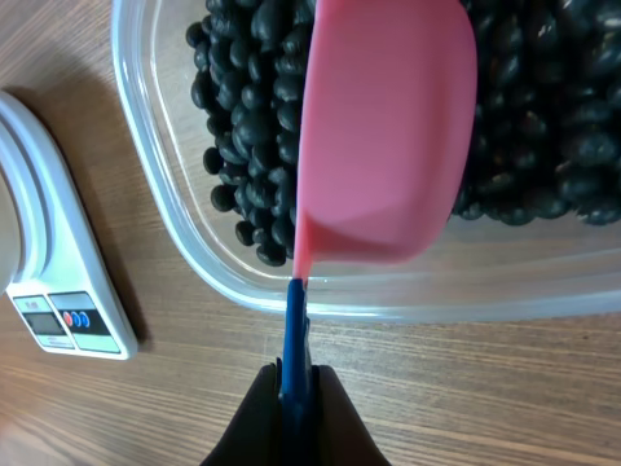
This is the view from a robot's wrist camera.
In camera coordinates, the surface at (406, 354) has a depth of 19.9 centimetres.
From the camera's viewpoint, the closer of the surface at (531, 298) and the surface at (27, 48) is the surface at (531, 298).
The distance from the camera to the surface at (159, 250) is 27.2 centimetres.
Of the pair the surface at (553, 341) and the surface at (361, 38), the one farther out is the surface at (553, 341).
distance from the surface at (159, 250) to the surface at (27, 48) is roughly 16.6 centimetres
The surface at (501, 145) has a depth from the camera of 11.2 centimetres.
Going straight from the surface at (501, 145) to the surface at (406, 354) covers 11.8 centimetres.
